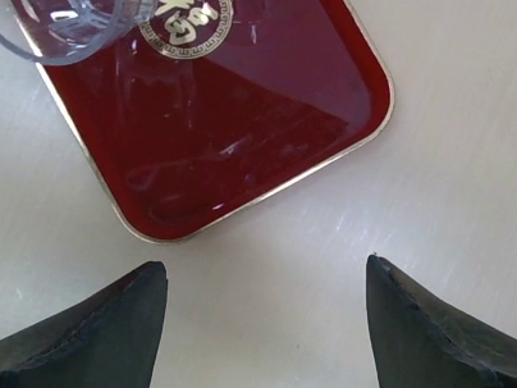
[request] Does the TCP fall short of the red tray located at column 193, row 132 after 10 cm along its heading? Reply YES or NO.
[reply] YES
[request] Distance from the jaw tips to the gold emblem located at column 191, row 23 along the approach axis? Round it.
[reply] 19 cm
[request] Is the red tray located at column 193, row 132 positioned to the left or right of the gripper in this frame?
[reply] Left
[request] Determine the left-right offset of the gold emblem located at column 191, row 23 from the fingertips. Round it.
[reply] Left by 5 cm
